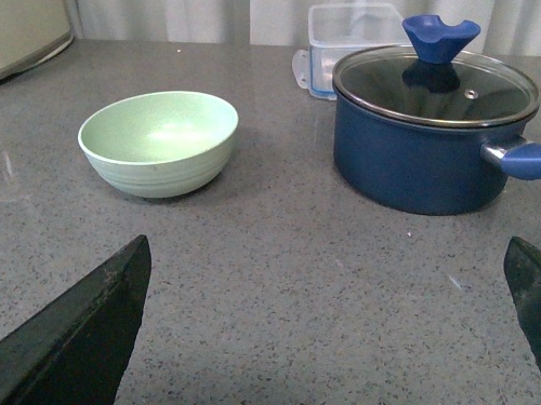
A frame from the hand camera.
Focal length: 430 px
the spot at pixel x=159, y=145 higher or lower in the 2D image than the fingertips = higher
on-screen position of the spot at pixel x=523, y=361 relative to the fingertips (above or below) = below
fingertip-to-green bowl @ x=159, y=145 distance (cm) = 35.1
